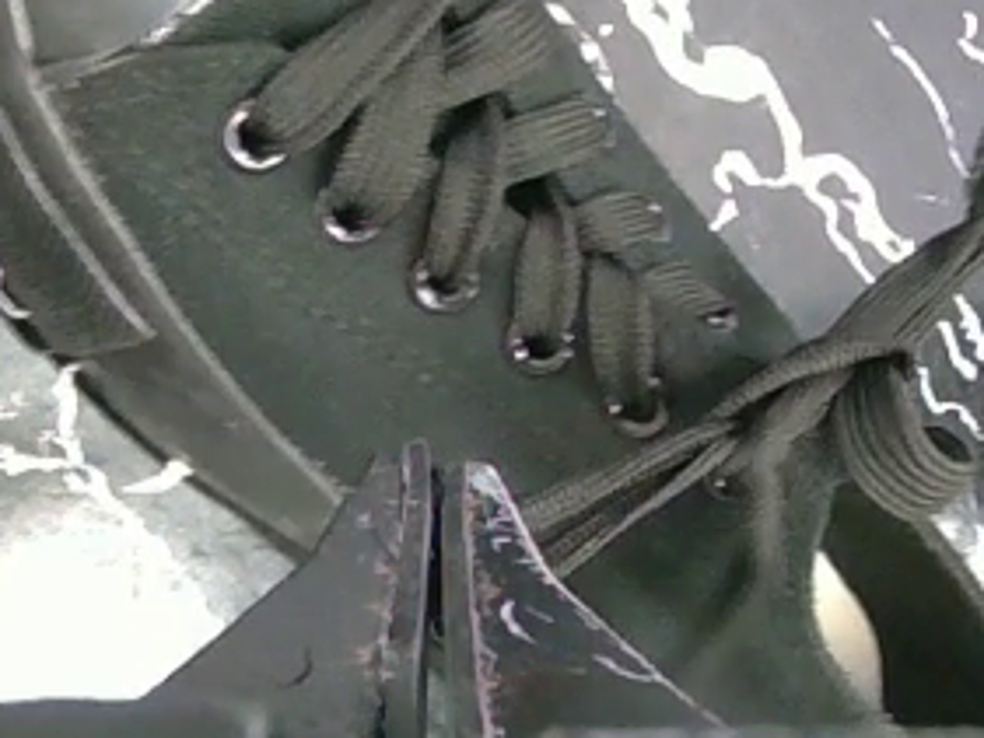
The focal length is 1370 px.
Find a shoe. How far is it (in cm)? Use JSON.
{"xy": [292, 173], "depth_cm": 17.8}
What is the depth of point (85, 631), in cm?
19.6
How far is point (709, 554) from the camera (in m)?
0.196
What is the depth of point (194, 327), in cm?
18.1
